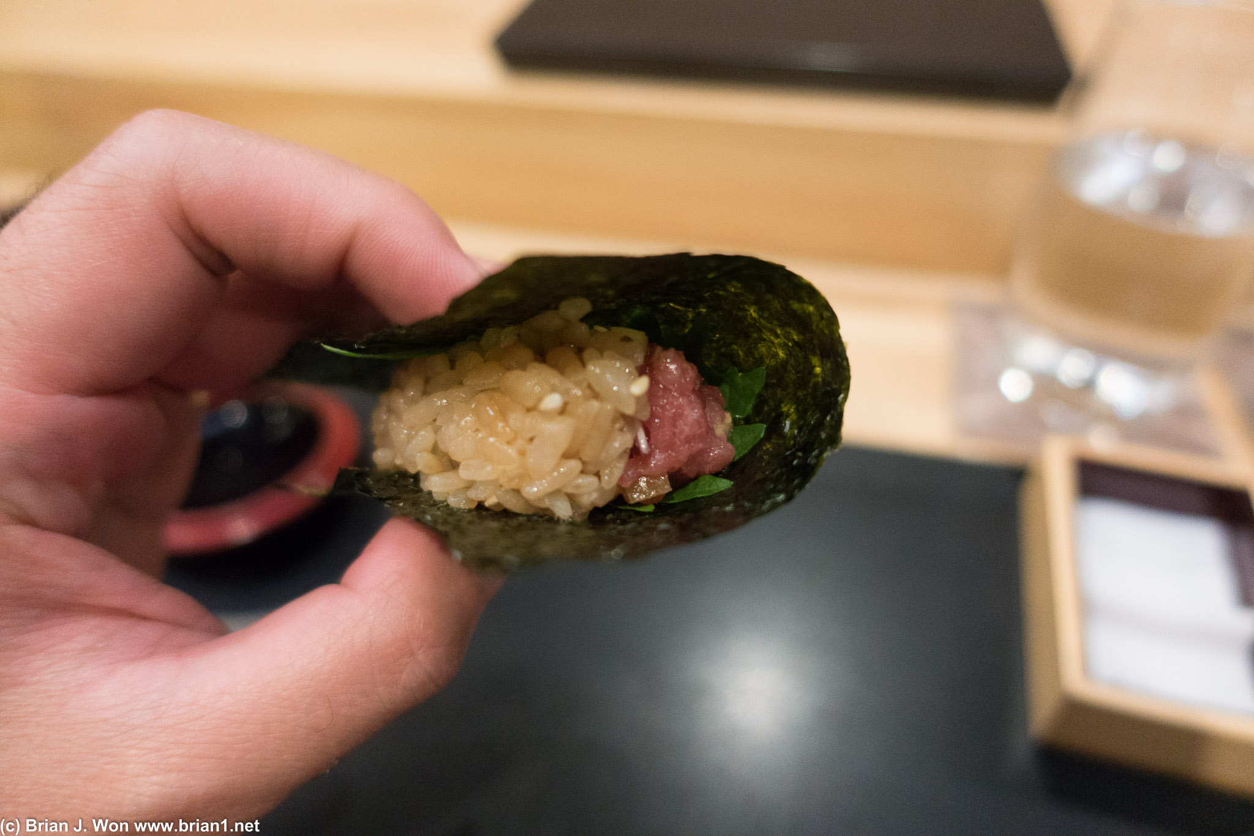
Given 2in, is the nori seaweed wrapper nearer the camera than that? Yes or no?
No
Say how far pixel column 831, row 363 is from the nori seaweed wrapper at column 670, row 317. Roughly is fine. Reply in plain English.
About 1in.
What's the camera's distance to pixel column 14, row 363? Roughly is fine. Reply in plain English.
That's 4in.
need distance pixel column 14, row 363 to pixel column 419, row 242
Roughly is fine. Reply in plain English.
Looks like 2in.
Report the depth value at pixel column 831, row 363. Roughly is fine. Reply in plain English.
It's about 5in away.
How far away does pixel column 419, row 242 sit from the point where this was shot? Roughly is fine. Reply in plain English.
Pixel column 419, row 242 sits about 5in away.
